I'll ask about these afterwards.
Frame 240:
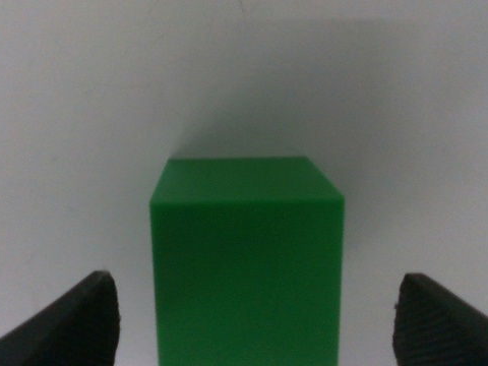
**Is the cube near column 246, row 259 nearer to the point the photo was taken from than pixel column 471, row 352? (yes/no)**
no

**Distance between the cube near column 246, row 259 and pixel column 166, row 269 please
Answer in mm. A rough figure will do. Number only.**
20

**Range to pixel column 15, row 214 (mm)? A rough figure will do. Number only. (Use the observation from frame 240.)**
158

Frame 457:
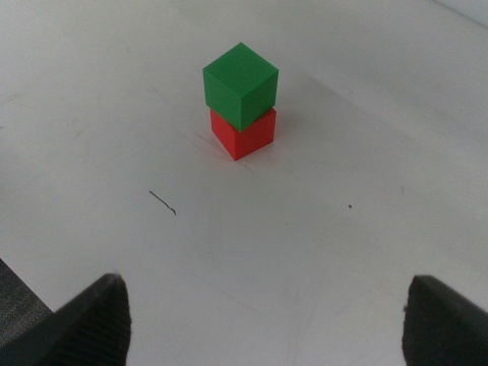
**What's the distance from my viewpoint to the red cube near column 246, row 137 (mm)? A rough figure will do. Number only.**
458

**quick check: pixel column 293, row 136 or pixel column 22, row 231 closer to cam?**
pixel column 22, row 231

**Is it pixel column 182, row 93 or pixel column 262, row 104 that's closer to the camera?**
pixel column 262, row 104

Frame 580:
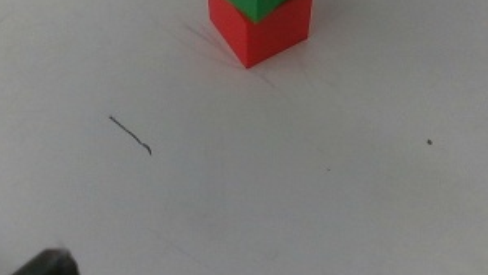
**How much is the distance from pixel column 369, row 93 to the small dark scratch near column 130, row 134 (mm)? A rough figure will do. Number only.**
155

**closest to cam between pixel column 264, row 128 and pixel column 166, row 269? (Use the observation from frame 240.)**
pixel column 166, row 269

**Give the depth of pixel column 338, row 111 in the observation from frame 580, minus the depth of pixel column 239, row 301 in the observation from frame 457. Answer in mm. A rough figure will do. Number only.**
63

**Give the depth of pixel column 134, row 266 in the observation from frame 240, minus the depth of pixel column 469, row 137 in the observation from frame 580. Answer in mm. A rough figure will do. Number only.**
-294

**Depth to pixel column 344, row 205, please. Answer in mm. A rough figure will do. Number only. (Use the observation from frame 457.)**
458

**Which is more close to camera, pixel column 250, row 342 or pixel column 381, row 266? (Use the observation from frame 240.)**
pixel column 250, row 342

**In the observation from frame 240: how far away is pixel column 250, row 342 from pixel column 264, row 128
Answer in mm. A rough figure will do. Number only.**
70

